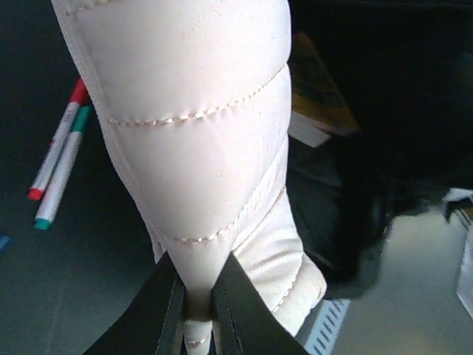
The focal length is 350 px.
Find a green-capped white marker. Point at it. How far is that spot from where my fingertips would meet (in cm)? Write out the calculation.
Where the fingertips would meet: at (198, 266), depth ≈ 9.6 cm
Green-capped white marker: at (53, 195), depth ≈ 30.0 cm
Forward = object depth − fingertip depth = 30.0 − 9.6 = 20.4 cm
Right of the fingertips ≈ -12.3 cm
Down from the fingertips ≈ 1.0 cm
Straight-line distance = √(forward² + right² + down²) = √(20.4² + (-12.3)² + 1.0²) = 23.8 cm
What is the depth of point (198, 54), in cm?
7.0
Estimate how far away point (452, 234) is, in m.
0.700
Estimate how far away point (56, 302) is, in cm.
27.9
